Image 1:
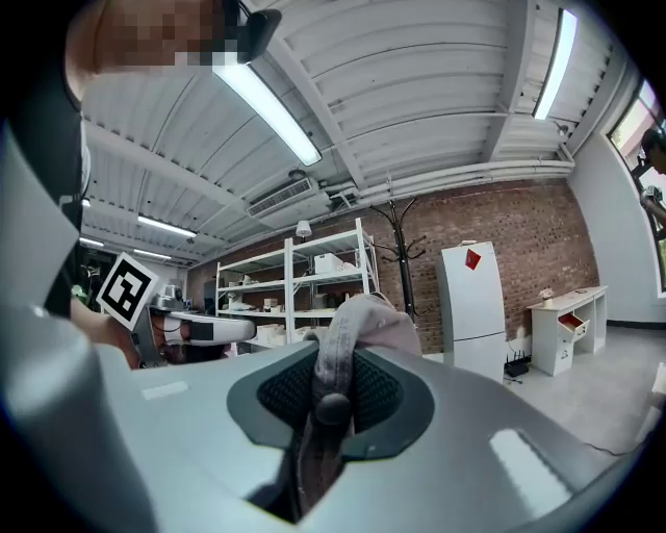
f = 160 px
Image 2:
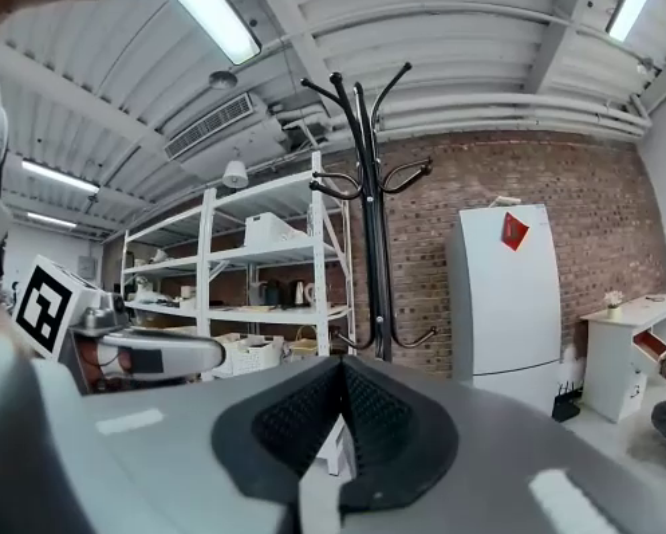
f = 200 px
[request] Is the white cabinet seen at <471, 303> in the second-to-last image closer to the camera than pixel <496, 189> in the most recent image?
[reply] yes
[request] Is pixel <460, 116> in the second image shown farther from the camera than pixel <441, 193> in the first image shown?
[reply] no
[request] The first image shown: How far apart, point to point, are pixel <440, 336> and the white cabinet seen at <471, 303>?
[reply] about 0.74 metres
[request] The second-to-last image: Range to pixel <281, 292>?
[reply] about 2.63 metres
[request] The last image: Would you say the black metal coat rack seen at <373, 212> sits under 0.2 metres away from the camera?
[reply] no
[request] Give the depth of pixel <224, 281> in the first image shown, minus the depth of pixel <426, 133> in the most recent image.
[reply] 1.37 metres
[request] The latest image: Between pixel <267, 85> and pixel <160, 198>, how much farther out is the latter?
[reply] about 1.71 metres
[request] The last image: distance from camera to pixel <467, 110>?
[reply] about 1.14 metres
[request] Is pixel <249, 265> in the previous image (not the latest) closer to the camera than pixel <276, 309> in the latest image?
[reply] no
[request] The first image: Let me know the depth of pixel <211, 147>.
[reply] about 1.25 metres
